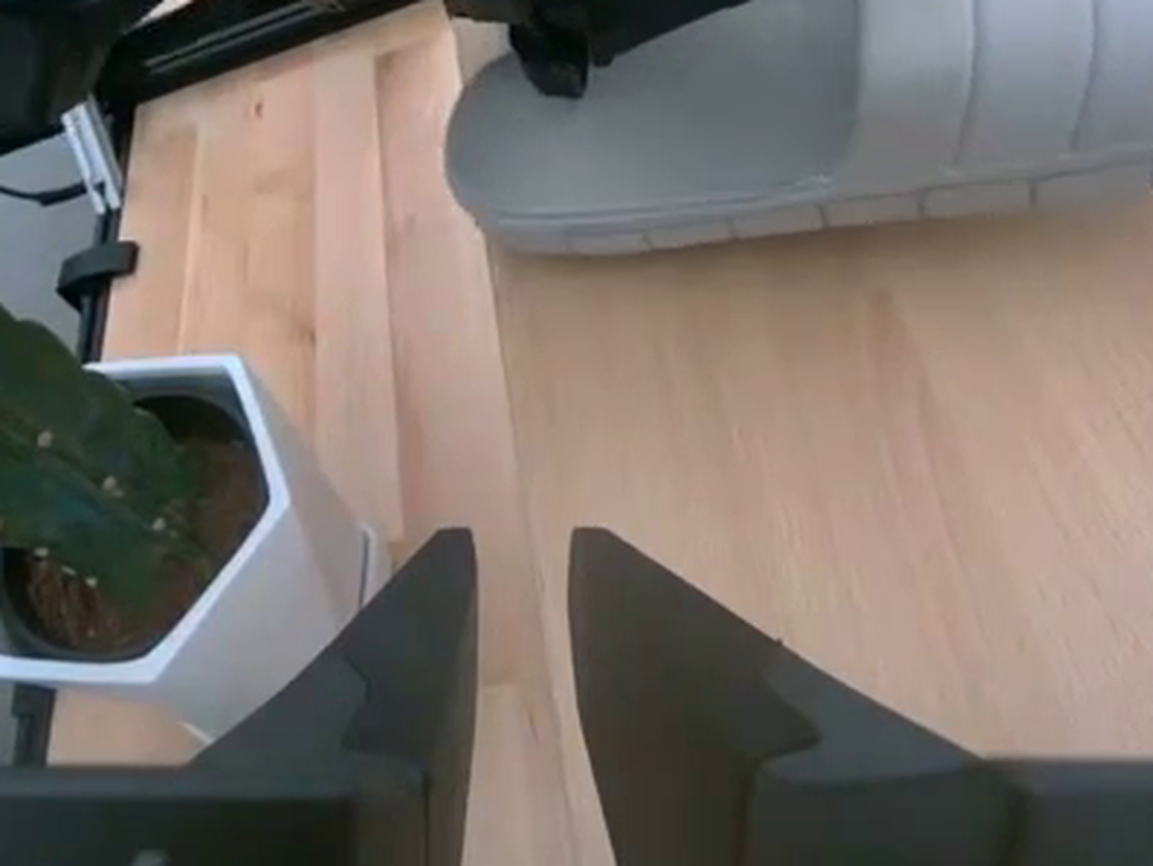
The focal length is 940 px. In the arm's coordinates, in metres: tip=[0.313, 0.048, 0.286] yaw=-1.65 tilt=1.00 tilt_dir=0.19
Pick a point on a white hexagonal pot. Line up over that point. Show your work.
White hexagonal pot: at (299, 577)
Where the gripper would land: (716, 796)
Gap right in the image ≈ -0.142 m
Gap up in the image ≈ 0.090 m
Image right, in the arm's axes = (cos(yaw), sin(yaw)) = (cos(-1.65), sin(-1.65)) = (-0.079, -0.997)
Image up, in the arm's axes = (-sin(yaw), cos(yaw)) = (0.997, -0.079)
Move = gap right × image right + gap up × image up = -0.142 × (-0.079, -0.997) + 0.090 × (0.997, -0.079) = (0.101, 0.134) m
Target = tip + move = (0.313, 0.048) + (0.101, 0.134) = (0.414, 0.182) m
Distance to move = √(0.101² + 0.134²) = 0.168 m
Lined up before the move (within 0.02 m)? 0.168 ≥ 0.02, so no
